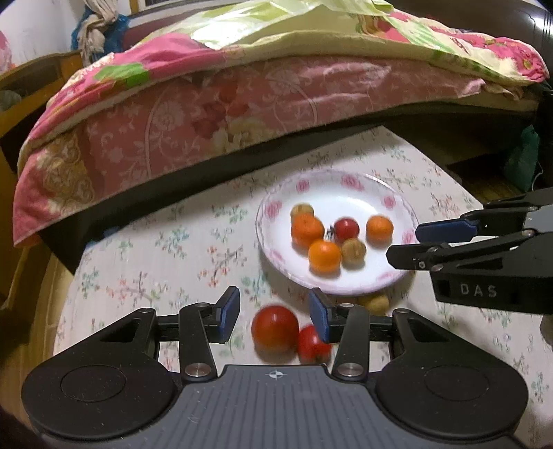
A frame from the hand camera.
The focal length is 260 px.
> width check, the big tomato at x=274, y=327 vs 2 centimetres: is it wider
Yes
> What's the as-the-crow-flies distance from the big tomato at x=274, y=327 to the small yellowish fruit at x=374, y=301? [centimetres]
9.6 centimetres
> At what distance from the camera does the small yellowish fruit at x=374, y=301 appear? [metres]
0.220 metres
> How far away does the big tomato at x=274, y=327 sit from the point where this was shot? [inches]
7.8 inches
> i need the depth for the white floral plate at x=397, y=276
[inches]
8.6 inches
